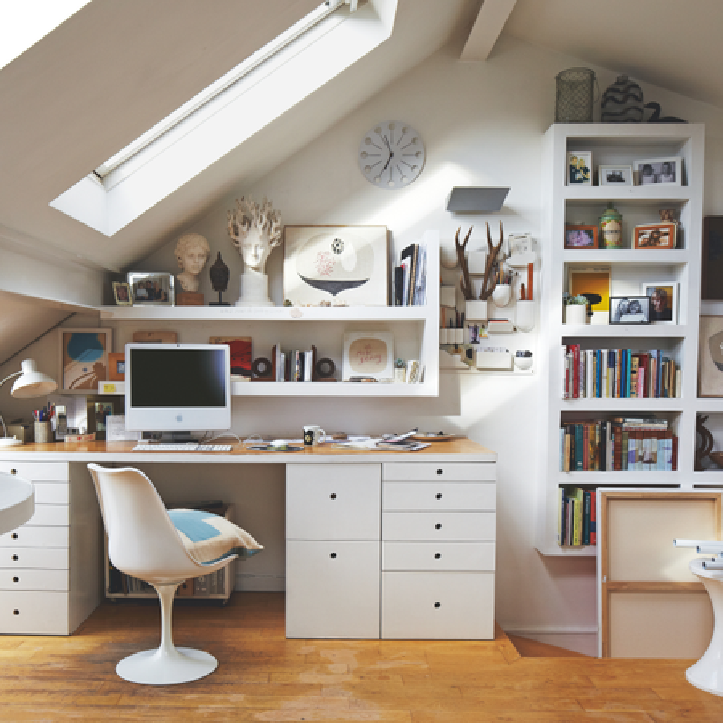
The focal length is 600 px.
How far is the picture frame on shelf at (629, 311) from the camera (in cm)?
297.3
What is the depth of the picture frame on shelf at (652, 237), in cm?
294.1
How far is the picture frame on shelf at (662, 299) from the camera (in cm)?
297.3
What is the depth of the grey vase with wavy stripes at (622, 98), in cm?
295.4
